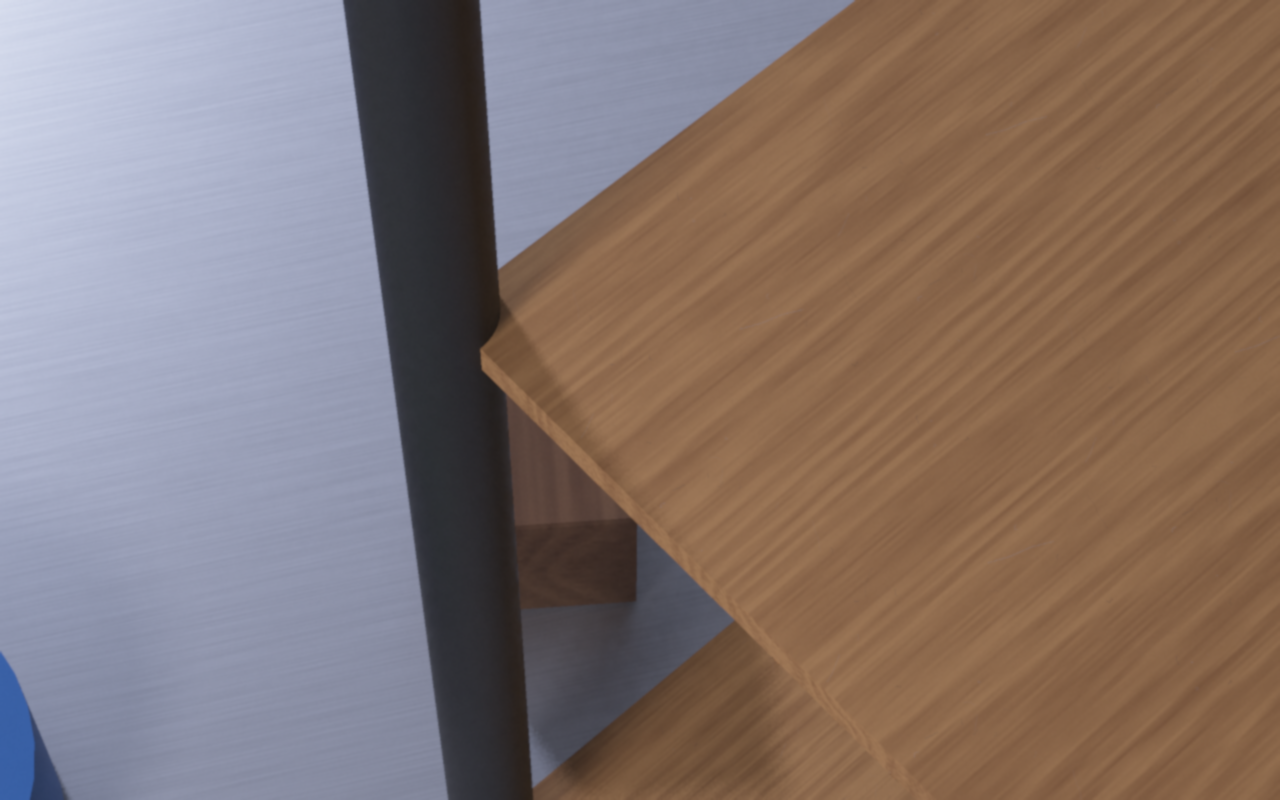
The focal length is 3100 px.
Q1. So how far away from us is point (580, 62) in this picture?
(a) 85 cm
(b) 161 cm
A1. a

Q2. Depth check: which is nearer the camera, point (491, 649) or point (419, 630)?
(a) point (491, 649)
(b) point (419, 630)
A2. a

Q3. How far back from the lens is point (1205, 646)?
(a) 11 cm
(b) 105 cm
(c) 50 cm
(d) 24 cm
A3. c

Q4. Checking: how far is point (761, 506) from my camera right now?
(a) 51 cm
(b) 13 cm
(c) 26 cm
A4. a

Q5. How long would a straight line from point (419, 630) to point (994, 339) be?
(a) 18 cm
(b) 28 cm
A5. b

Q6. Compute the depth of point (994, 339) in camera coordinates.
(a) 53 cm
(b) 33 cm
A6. a

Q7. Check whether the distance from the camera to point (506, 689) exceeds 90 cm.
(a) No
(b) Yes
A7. a

